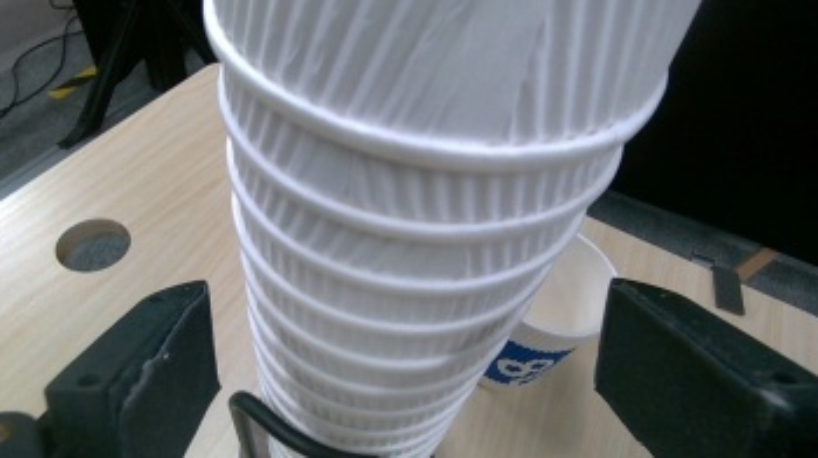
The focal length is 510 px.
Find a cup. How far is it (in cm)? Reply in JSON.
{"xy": [531, 351], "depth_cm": 27.3}
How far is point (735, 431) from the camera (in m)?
0.061
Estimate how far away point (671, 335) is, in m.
0.070
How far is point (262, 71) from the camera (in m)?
0.074
